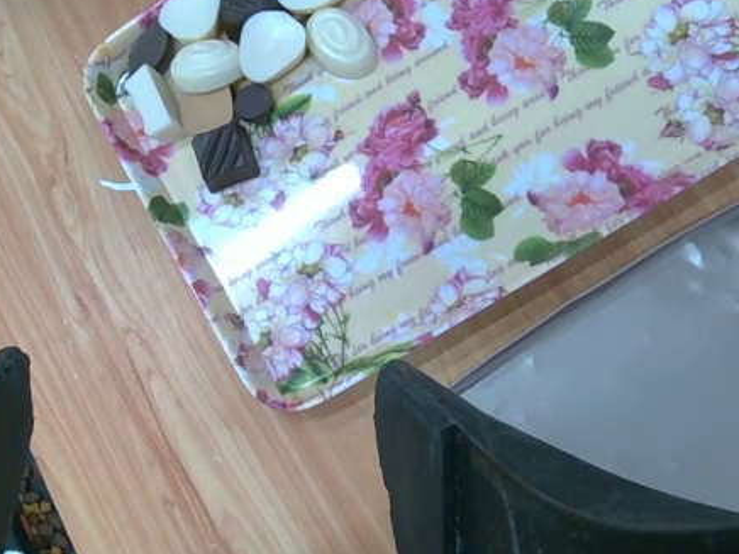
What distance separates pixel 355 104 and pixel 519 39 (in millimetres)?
77

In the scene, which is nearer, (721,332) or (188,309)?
(721,332)

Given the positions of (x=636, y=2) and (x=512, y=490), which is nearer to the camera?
(x=512, y=490)

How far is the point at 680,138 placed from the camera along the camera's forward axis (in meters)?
0.33

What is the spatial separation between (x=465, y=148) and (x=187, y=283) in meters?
0.14

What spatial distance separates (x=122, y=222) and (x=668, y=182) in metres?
0.24

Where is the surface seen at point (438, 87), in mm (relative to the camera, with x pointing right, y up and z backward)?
(29, 86, -343)

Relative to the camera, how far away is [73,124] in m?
0.37

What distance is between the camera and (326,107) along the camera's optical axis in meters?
0.35

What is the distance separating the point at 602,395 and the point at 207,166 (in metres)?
0.20

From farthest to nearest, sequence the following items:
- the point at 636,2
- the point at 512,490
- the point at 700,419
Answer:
the point at 636,2 > the point at 700,419 > the point at 512,490

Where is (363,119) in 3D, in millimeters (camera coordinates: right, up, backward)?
(-4, 73, -344)

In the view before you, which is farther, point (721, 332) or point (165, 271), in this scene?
point (165, 271)

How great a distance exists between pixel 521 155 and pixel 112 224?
0.646 ft

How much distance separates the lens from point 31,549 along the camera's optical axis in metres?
0.34

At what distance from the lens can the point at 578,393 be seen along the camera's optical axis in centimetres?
31.8

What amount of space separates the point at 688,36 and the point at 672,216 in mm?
78

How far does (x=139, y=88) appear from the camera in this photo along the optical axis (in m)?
0.34

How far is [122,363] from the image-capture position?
0.34 meters

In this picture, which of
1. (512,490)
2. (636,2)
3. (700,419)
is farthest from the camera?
(636,2)

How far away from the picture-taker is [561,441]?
315mm

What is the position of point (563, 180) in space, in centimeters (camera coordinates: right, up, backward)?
(8.0, 4.1, -33.1)

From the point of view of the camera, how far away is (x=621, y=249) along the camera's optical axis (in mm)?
327
